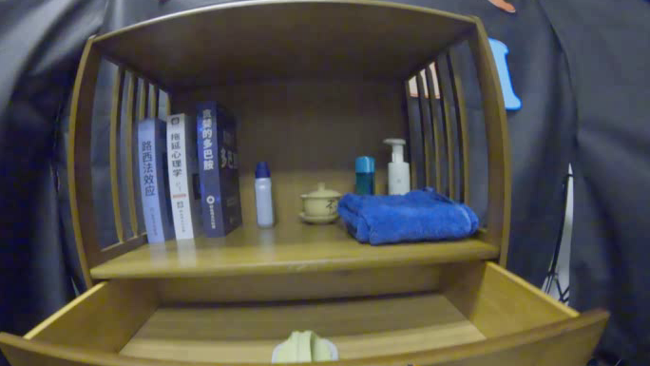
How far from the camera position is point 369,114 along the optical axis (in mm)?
698

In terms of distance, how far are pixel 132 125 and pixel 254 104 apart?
28.5 centimetres

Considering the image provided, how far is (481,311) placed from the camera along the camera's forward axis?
13.27 inches

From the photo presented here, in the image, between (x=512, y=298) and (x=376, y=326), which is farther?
(x=376, y=326)

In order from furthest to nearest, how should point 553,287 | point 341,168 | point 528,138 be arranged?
point 553,287 → point 528,138 → point 341,168

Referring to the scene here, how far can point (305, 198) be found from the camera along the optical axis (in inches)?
22.59

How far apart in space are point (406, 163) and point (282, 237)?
0.303 m

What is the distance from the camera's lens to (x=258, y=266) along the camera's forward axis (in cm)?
31.6

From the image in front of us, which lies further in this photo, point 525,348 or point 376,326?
point 376,326

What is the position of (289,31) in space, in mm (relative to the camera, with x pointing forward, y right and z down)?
(443, -54, -285)

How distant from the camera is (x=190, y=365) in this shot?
0.138 meters

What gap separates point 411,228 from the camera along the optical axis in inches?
14.85

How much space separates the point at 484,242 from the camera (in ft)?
1.246

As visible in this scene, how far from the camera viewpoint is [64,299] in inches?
19.96

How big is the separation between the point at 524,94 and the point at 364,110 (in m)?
0.586

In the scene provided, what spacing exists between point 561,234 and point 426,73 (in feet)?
2.795

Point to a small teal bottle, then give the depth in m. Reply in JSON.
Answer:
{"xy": [365, 175], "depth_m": 0.590}

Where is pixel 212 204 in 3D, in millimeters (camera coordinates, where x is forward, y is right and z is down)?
(494, -186, 35)
